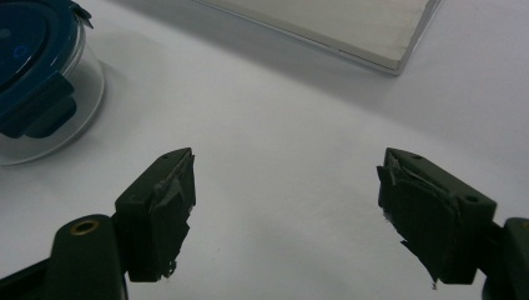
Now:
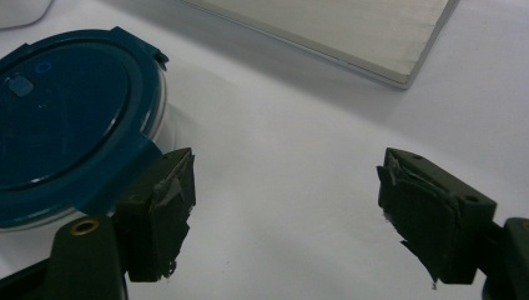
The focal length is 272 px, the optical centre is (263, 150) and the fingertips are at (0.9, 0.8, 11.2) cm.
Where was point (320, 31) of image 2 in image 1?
[310, 18]
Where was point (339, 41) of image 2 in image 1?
[330, 28]
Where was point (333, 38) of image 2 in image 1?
[324, 24]
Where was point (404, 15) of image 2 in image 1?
[396, 2]
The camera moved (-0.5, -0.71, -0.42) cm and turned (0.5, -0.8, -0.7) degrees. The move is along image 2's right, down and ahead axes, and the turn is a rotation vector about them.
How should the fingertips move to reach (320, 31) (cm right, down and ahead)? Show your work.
In image 1: (310, 18)
Lens distortion: small
Without the rotation = (310, 18) rotated by (-0.5, 0.8, 0.7) degrees = (315, 21)
Disparity in y = 21 - 31 = -10 px
Pixels from centre = 21 - 150 = -129 px
Depth = (focal length × move down - pixels from centre × move ahead) / disparity = (272 × (-0.71) - (-129) × (-0.42)) / (-10) = (-193.12 - 54.18) / (-10) = -247.3 / (-10) = 24.7 cm
Right of the camera = (x - centre x) × depth / focal length = (320 - 263) × 24.7 / 272 = 5.2 cm
Down from the camera = (y - centre y) × depth / focal length = (31 - 150) × 24.7 / 272 = -10.8 cm
Offset = (right, down, depth) - fingertips = (5.2, -10.8, 24.7) - (0.9, 0.8, 11.2) = (4.3, -11.6, 13.5) cm
Between the fingers? no
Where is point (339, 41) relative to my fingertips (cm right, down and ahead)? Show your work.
In image 1: (330, 28)
Lens distortion: small
Without the rotation = (330, 28) rotated by (-0.5, 0.8, 0.7) degrees = (335, 31)
Disparity in y = 31 - 41 = -10 px
Pixels from centre = 31 - 150 = -119 px
Depth = (focal length × move down - pixels from centre × move ahead) / disparity = (272 × (-0.71) - (-119) × (-0.42)) / (-10) = (-193.12 - 49.98) / (-10) = -243.1 / (-10) = 24.3 cm
Right of the camera = (x - centre x) × depth / focal length = (339 - 263) × 24.3 / 272 = 6.8 cm
Down from the camera = (y - centre y) × depth / focal length = (41 - 150) × 24.3 / 272 = -9.7 cm
Offset = (right, down, depth) - fingertips = (6.8, -9.7, 24.3) - (0.9, 0.8, 11.2) = (5.9, -10.5, 13.1) cm
Between the fingers? no
